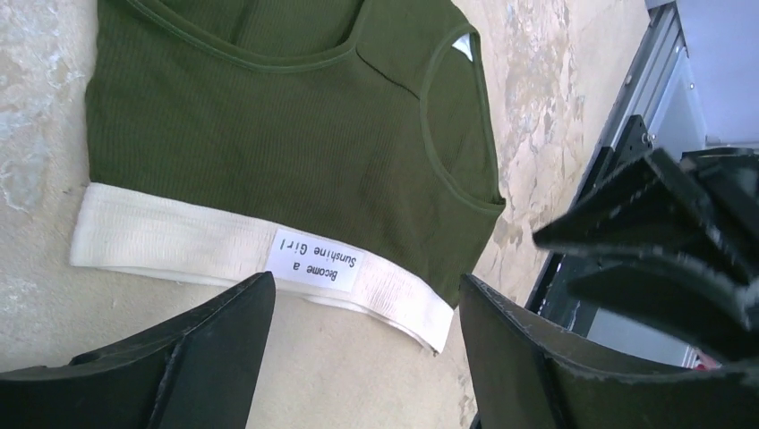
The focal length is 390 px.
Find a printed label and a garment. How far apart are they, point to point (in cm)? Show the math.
Printed label: pixel (311, 261), depth ≈ 24.2 cm
Garment: pixel (317, 138), depth ≈ 23.9 cm
Difference in the image plane ≈ 7.7 cm
Depth difference = 24.2 − 23.9 = 0.3 cm
Straight-line distance = √(difference in the image plane² + depth difference²) = √(7.7² + 0.3²) = 7.7 cm
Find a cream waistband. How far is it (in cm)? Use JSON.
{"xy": [149, 236], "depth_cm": 18.9}
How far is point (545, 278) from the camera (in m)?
0.42
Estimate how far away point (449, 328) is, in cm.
33.1
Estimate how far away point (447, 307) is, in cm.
32.4
